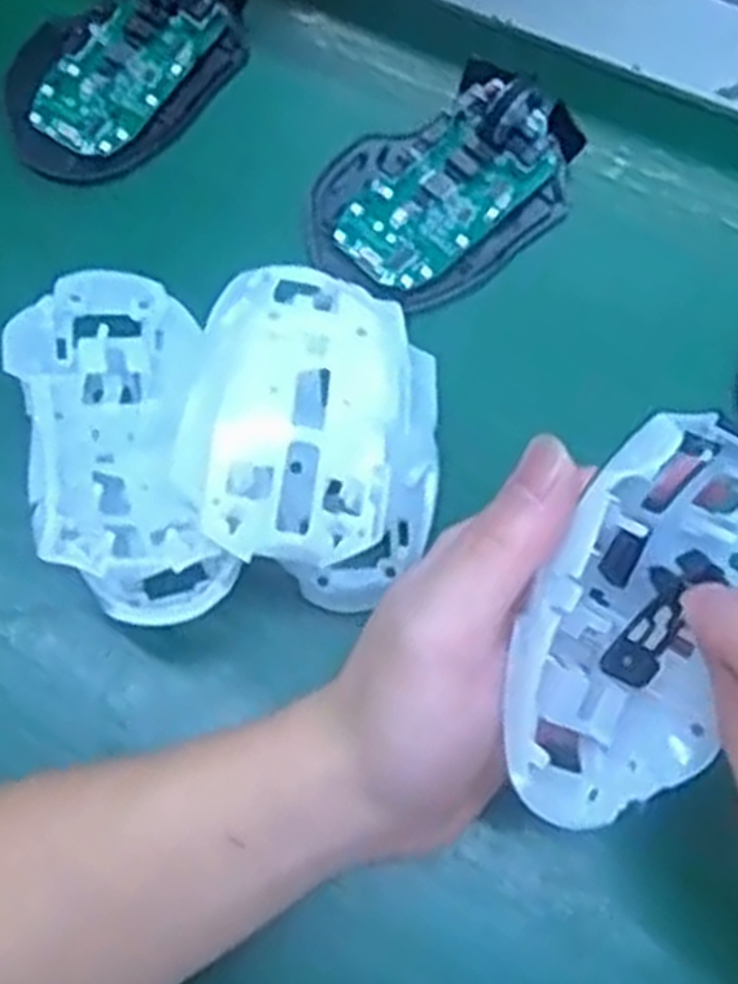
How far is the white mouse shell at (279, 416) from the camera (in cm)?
37.3
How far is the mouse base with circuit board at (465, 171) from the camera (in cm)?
45.2
